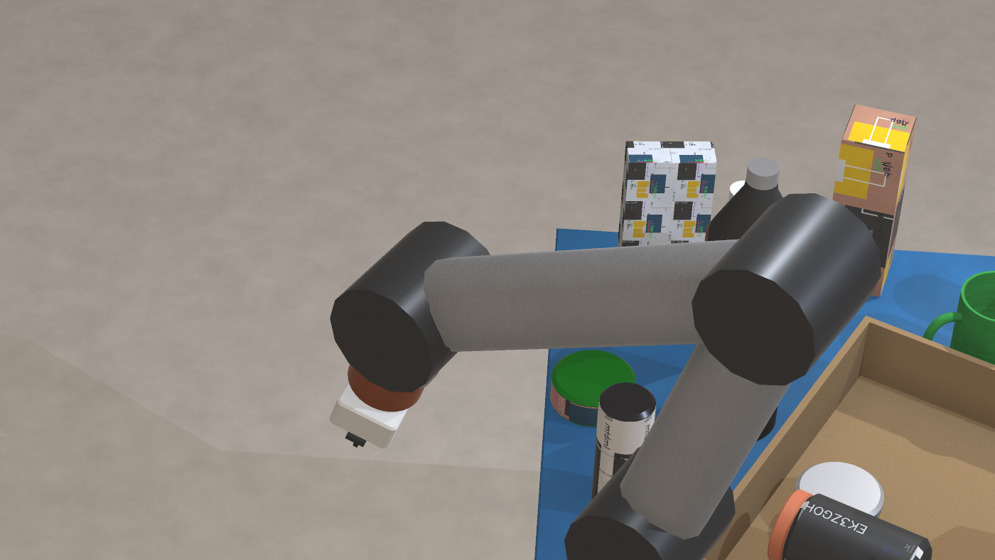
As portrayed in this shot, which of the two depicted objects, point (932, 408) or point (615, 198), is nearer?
point (932, 408)

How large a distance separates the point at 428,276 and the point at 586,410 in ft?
1.41

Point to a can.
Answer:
[585,384]

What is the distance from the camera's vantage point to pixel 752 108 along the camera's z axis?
14.626 ft

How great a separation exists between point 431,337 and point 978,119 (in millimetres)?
2557

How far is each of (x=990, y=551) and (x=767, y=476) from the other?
0.22 metres

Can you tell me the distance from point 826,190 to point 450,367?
79.2 cm

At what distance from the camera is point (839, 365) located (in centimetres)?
248.6

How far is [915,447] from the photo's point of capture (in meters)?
2.50

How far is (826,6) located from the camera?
4720 millimetres

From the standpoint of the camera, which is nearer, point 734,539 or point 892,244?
point 734,539

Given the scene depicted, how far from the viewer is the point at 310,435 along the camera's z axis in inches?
148.28

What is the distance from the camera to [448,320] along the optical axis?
208.5 centimetres

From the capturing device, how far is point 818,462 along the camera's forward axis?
2473 mm

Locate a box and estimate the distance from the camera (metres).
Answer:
(875, 175), 2.584 metres

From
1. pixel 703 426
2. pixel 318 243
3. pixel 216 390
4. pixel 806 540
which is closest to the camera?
pixel 703 426

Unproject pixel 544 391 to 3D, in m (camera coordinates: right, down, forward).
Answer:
(0.071, 0.172, 3.859)

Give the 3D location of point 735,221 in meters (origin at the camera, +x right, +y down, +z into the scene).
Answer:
(0.222, -0.055, 2.348)

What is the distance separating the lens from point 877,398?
2.55 metres
